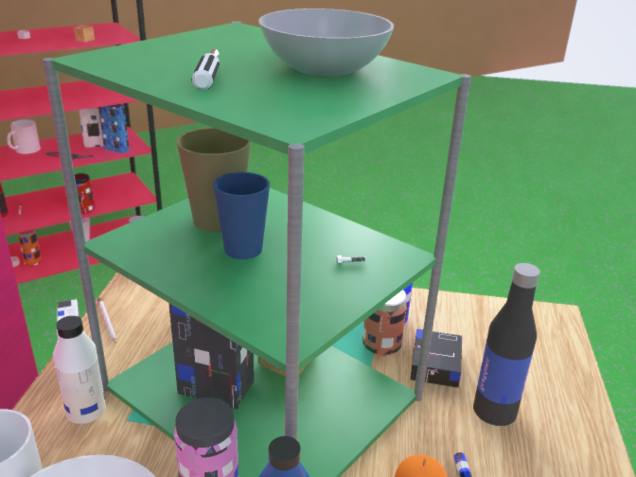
Which is the more faraway one, the cup at pixel column 242, row 212 or the jar at pixel column 386, row 326?

jar

Is the spot at column 160, row 334 further back in the scene than the bowl at pixel column 325, row 49? Yes or no?

yes

The spot at column 562, row 427 or the spot at column 51, row 315, which one's closer?

spot at column 562, row 427

Compute the depth of the spot at column 30, row 376 in camera coordinates. Give it in m. Number only.

1.394

